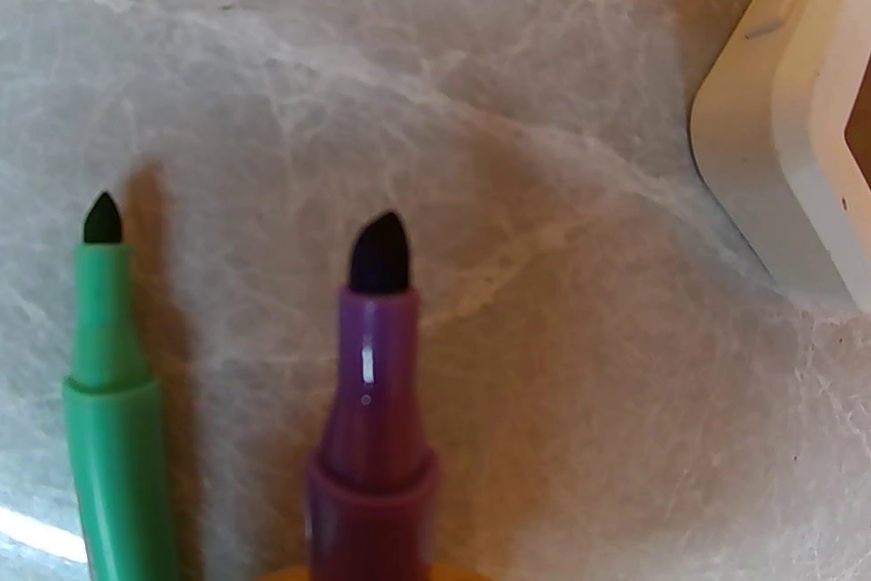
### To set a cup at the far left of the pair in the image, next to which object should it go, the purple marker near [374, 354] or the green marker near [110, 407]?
the green marker

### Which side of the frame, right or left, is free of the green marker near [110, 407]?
right

